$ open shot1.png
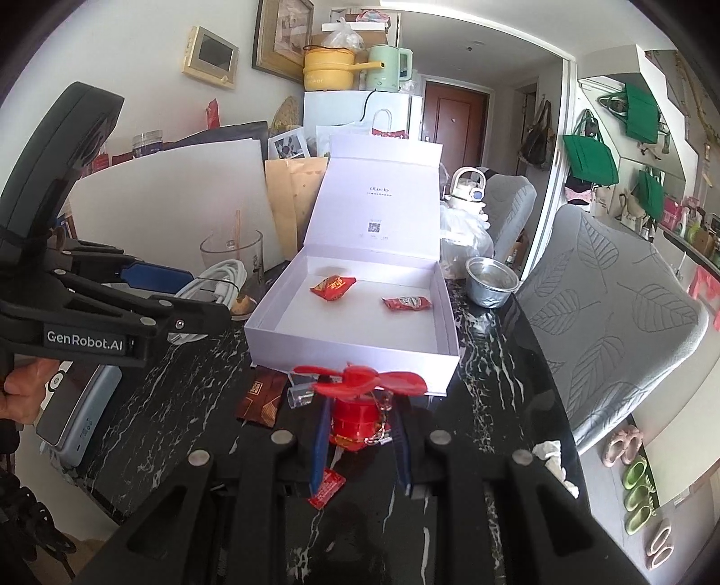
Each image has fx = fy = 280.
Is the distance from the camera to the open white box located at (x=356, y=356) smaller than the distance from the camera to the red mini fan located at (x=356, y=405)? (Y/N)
N.
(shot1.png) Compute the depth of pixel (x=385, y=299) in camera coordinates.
It's 41.5 centimetres away.
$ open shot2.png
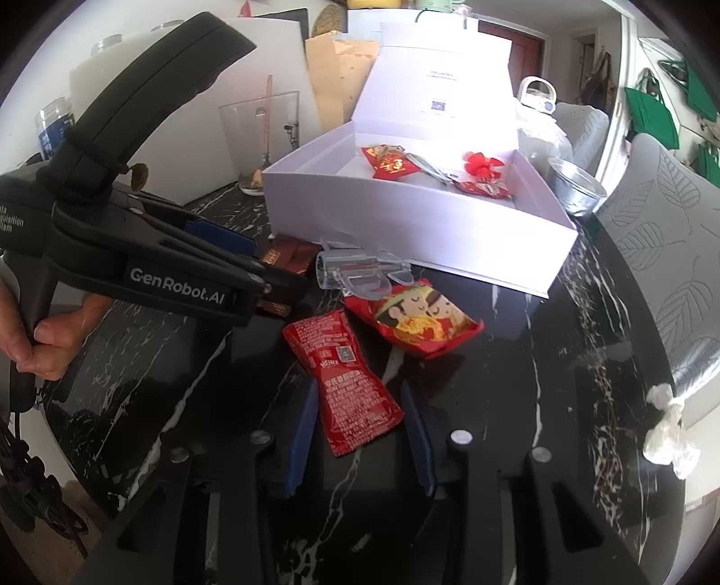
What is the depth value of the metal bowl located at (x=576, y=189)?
The depth is 23.9 centimetres.
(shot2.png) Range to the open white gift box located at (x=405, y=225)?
That's 17.2 centimetres.
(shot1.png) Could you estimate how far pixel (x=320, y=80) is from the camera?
It's 85.3 centimetres away.
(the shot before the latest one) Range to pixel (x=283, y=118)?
Depth: 68.7 centimetres.
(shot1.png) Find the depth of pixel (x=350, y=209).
It's roughly 46.3 centimetres from the lens.
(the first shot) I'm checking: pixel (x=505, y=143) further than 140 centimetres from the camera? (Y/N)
Y.
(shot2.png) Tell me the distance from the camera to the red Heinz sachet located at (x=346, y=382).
That's 12.5 centimetres.
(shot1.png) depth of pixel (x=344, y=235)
Maybe 44.7 centimetres.
